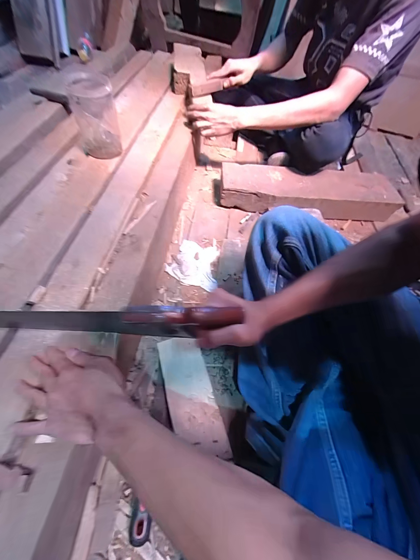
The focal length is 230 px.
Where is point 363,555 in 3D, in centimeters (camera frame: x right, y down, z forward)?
(8.6, 15.4, 12.7)

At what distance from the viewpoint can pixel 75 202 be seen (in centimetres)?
51.7

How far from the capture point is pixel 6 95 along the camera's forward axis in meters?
0.993

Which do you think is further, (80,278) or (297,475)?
(80,278)

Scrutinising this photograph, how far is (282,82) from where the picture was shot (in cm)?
90.5

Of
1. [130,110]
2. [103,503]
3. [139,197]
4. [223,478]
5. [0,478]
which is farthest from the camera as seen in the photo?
[130,110]

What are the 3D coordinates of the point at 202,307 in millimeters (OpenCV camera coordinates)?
(-10, 34, 285)

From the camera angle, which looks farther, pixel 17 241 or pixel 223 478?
pixel 17 241

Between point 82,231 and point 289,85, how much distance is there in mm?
1015

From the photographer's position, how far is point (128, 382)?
1.443ft

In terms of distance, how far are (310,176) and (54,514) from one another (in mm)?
906

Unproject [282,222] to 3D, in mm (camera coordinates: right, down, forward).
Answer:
(114, -91, 359)

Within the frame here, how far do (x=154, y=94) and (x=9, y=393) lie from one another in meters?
1.041

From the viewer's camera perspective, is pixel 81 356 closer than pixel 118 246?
Yes

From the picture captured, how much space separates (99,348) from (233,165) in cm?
65.2

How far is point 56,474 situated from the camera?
0.272 meters

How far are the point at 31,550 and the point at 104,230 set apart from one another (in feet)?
1.502

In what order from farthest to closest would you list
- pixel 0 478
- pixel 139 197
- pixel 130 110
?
pixel 130 110
pixel 139 197
pixel 0 478

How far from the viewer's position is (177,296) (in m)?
0.555

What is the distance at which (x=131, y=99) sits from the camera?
83.7cm

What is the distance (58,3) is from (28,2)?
18.1 centimetres

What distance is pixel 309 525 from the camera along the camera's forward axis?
5.92 inches

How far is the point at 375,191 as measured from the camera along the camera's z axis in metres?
0.732
